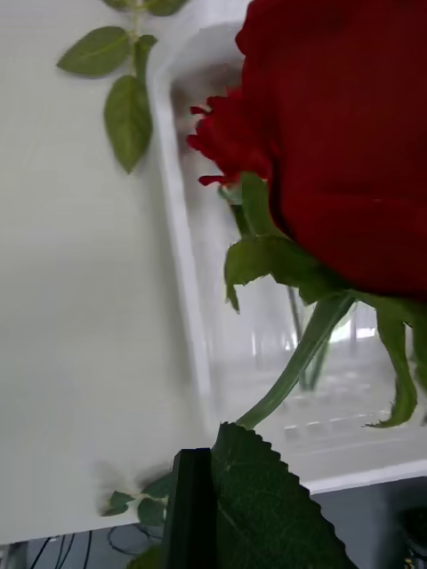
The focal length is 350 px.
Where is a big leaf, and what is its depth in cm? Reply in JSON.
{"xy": [100, 52], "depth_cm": 27.6}
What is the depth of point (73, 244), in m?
0.328
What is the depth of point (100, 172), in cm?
30.9
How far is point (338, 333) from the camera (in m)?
0.380
